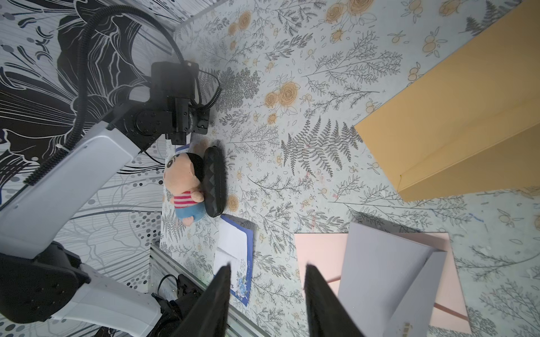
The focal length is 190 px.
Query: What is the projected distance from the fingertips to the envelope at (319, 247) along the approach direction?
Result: 17.8 cm from the fingertips.
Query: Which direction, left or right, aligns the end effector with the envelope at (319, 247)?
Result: For the envelope at (319, 247), it's right.
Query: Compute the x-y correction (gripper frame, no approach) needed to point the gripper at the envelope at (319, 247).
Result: Move the gripper 9.0 cm to the right and 17.7 cm down.
